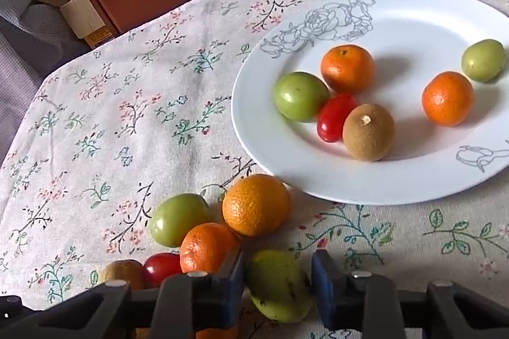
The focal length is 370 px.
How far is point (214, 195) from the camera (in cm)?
22.1
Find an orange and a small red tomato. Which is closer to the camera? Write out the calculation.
Orange: pixel (256, 205), depth: about 17.2 cm
Small red tomato: pixel (331, 117), depth: about 19.9 cm
Compare the depths: 17.2 < 19.9
Closer: orange
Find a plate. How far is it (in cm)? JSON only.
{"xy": [415, 30], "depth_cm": 24.5}
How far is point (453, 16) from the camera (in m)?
0.234
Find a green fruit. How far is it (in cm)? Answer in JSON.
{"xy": [279, 284], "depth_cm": 13.3}
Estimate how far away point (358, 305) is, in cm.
9.5
